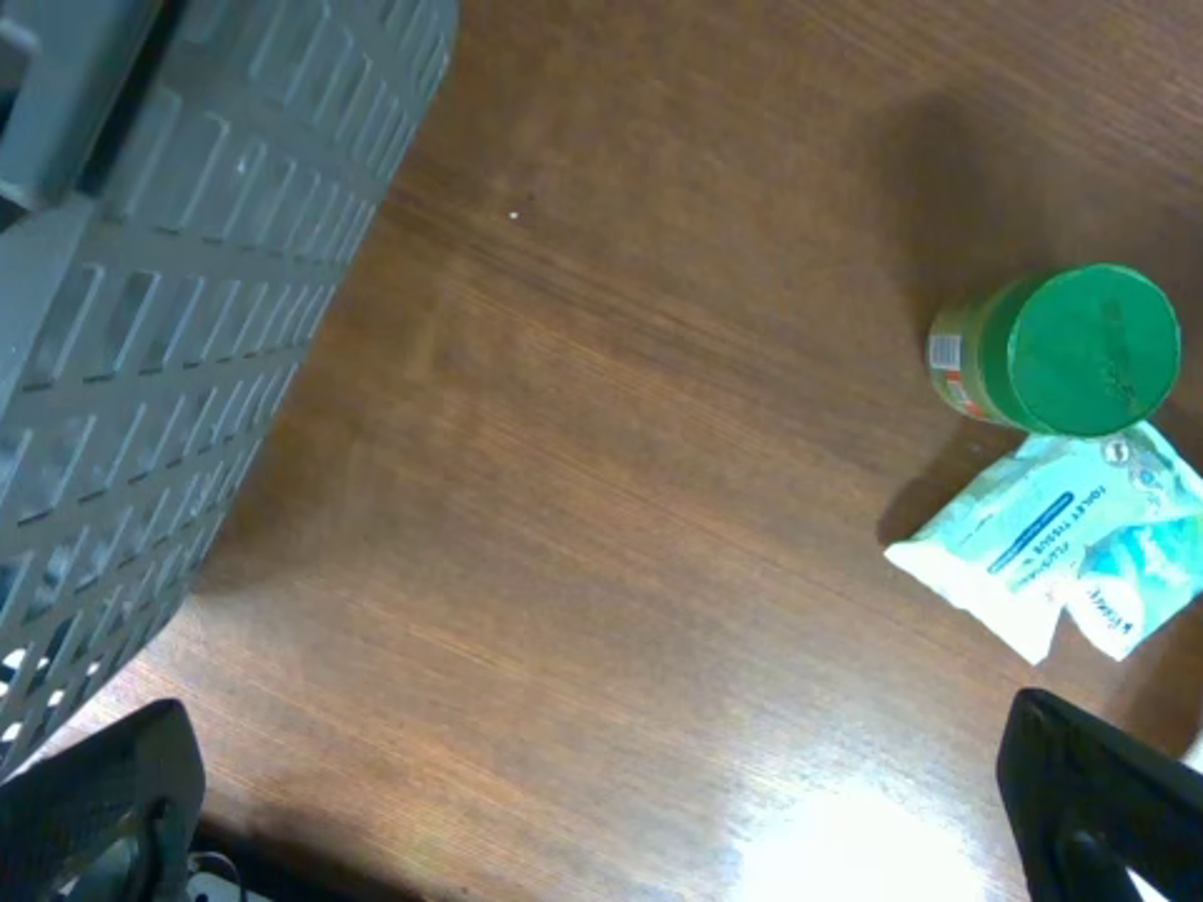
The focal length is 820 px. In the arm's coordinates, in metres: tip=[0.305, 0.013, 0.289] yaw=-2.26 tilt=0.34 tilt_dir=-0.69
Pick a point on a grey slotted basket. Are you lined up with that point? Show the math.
Grey slotted basket: pixel (121, 316)
Where the gripper would land: (604, 453)
Error right in the picture ≈ -0.109 m
Error up in the picture ≈ 0.053 m
Picture right, in the arm's axes = (cos(yaw), sin(yaw)) = (cos(-2.26), sin(-2.26)) = (-0.636, -0.772)
Picture up, in the arm's axes = (-sin(yaw), cos(yaw)) = (0.772, -0.636)
Move = error right · picture right + error up · picture up = -0.109 · (-0.636, -0.772) + 0.053 · (0.772, -0.636) = (0.110, 0.050) m
Target = tip + move = (0.305, 0.013) + (0.110, 0.050) = (0.415, 0.063) m
Distance to move = √(0.110² + 0.050²) = 0.121 m
Lined up (within 0.02 m)? 0.121 ≥ 0.02, so no
